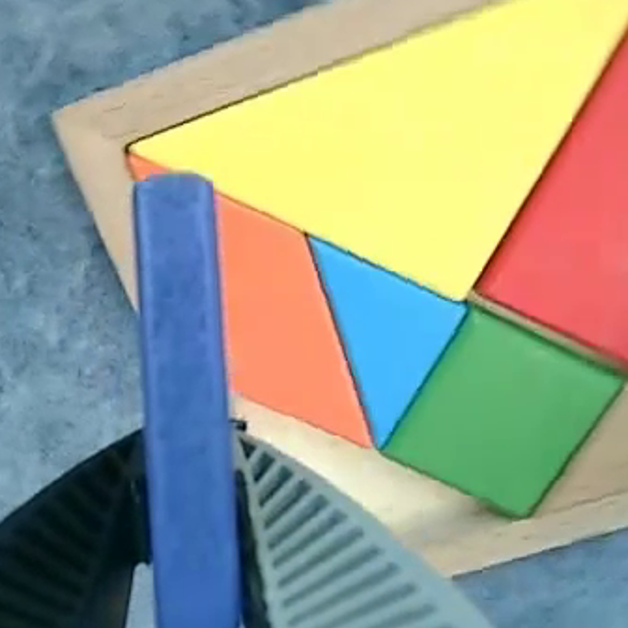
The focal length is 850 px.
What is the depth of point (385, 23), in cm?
14.7
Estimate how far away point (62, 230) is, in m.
0.165
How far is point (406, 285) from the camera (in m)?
0.166
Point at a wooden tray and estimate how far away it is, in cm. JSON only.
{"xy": [365, 32], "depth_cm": 14.8}
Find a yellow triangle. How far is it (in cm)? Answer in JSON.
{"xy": [419, 126], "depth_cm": 15.4}
